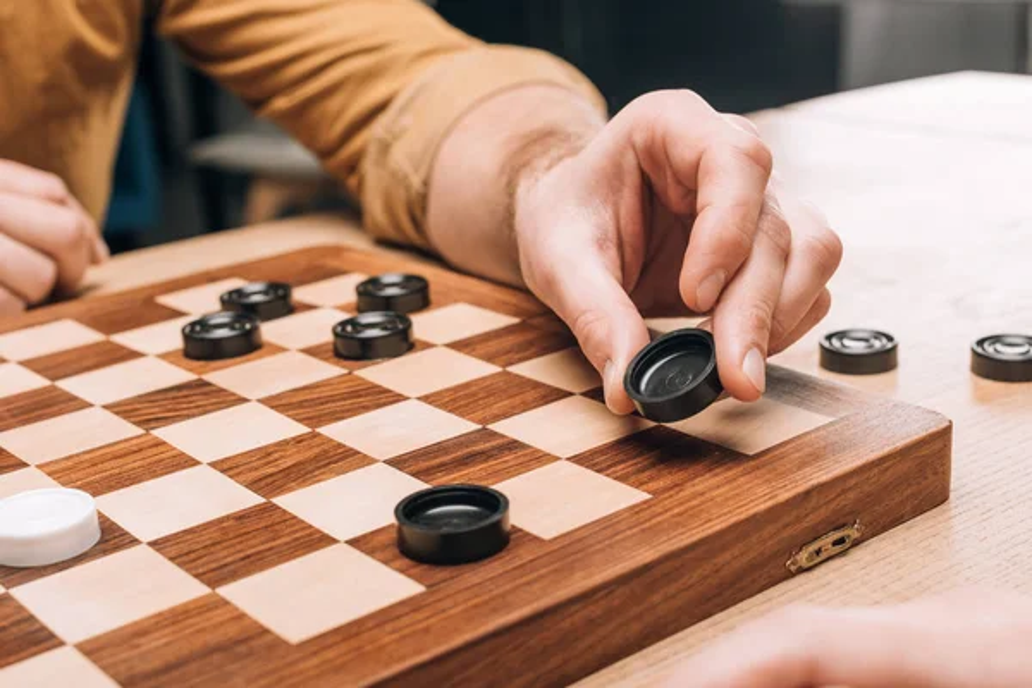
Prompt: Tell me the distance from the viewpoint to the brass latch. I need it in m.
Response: 0.561 meters or so.

